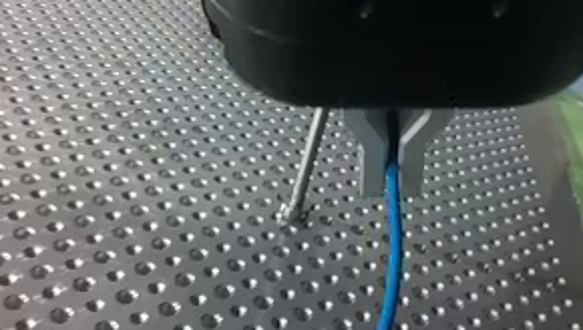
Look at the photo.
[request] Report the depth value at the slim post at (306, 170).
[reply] 34.9 centimetres
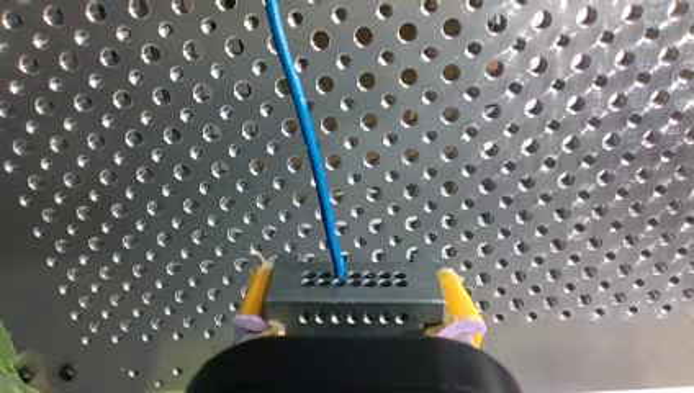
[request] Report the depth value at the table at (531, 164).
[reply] 25.3 centimetres
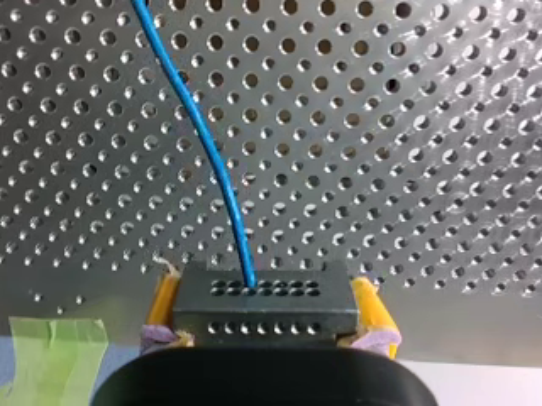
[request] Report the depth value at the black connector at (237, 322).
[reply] 10.8 centimetres
